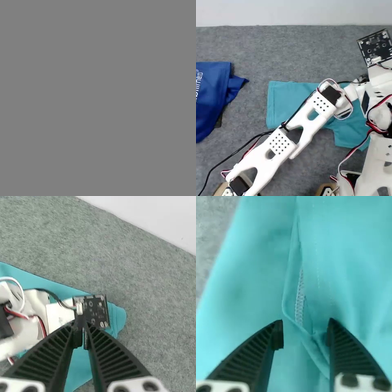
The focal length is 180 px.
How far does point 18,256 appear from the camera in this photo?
337mm

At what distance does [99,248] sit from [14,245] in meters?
0.176

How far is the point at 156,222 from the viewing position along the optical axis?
1.518 feet

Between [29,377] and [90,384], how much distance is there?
0.873 ft

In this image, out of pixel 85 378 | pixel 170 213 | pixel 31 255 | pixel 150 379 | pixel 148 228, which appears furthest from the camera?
pixel 148 228

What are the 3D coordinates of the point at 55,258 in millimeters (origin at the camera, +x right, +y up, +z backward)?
(-85, 70, -365)

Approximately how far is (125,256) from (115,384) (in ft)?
1.263

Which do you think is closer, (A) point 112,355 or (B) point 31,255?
(A) point 112,355

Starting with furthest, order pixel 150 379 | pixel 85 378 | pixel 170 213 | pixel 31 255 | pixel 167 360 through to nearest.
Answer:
pixel 170 213
pixel 167 360
pixel 31 255
pixel 85 378
pixel 150 379

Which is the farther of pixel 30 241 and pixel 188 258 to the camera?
pixel 188 258

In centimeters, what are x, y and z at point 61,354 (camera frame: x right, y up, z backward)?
(-1.9, -3.2, -9.6)

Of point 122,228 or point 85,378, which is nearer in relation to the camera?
point 85,378

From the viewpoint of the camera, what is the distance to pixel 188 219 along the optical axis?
0.439m

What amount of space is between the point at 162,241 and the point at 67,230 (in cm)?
26.0

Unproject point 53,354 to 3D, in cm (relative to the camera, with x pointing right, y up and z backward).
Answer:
(-2.3, -3.1, -9.4)

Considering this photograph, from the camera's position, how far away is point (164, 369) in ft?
1.247

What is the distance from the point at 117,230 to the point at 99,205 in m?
0.074

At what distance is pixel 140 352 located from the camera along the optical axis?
37.2 centimetres

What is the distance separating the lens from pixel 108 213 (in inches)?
18.04

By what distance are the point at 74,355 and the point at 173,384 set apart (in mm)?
218

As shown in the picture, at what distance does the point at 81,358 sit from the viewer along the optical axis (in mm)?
324

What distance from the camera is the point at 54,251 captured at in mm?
371

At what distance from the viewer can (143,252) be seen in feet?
1.515
